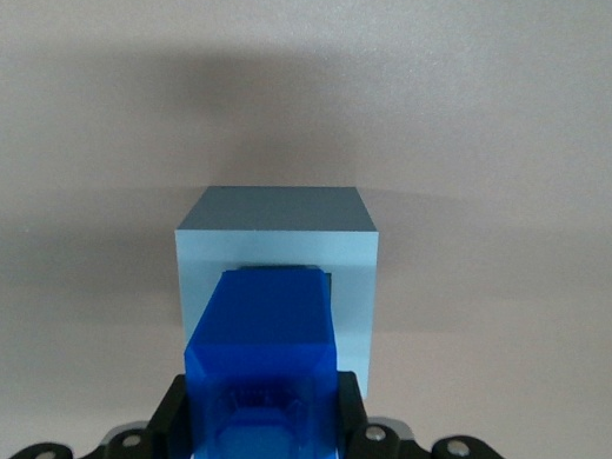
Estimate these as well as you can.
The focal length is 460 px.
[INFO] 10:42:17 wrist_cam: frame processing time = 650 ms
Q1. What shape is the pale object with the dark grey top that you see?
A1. It is shaped like a cube or block with flat sides.

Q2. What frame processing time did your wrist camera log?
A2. 650 ms

Q3. Please report the distance between the lens and the spot at [388, 430].
A3. about 0.106 m

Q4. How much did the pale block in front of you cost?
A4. Can't tell from the photo.

Q5. Tell me if the spot at [219, 165] is farther away than the spot at pixel [264, 374].
A5. yes

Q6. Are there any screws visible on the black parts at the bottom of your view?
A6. Yes, there are round screw heads on the black parts.

Q7. What distance separates the light-gray plastic cube at pixel [275, 237] from the camera?
A7. about 0.204 m

